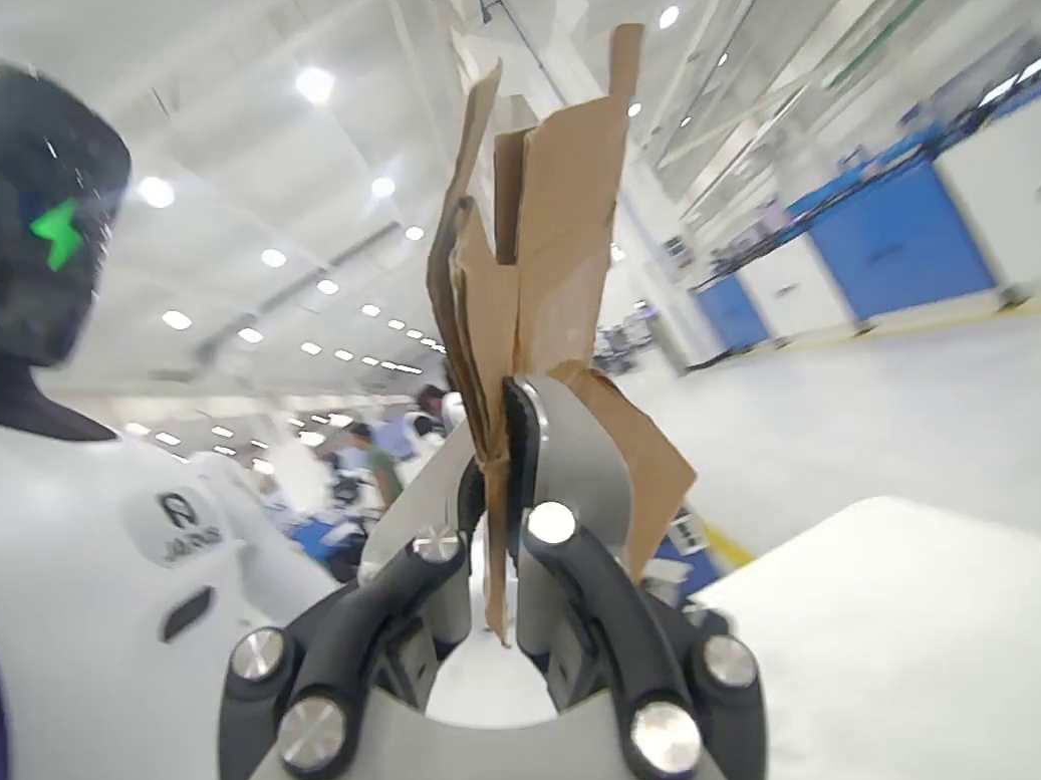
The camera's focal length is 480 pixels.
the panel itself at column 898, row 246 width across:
99 centimeters
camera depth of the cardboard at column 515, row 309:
12 centimeters
